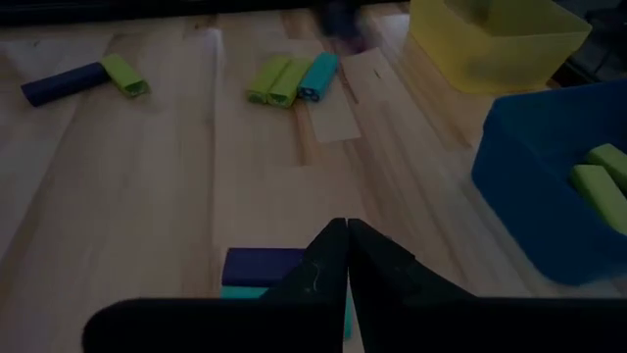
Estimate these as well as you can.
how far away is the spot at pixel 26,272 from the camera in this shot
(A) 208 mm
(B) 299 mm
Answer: (A) 208 mm
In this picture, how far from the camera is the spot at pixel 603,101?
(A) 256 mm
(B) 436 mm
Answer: (A) 256 mm
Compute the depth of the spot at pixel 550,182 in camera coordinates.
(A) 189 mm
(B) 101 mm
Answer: (A) 189 mm
